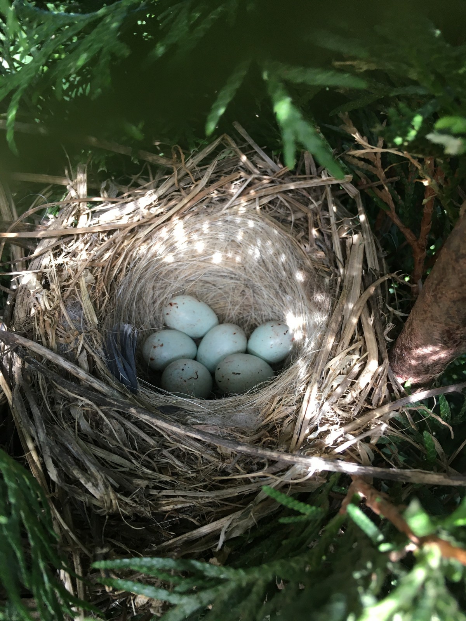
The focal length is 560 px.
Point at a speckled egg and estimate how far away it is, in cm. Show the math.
Position in the image: (241, 372)
Endpoints: (215, 378), (271, 368)
Apparent size = sqrt((271 - 215)**2 + (378 - 368)**2) = 57 px
Real size ~ 1.9 cm
Distance = focal length * real size / apparent size = 560 * 1.9 / 57 = 18.7 cm
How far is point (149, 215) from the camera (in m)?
0.175
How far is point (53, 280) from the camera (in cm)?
16.6
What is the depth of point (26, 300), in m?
0.164
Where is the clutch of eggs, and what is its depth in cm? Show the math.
Position in the image: (212, 350)
Endpoints: (143, 346), (286, 355)
Apparent size = sqrt((286 - 143)**2 + (355 - 346)**2) = 143 px
Real size ~ 5.0 cm
Distance = focal length * real size / apparent size = 560 * 5.0 / 143 = 19.6 cm
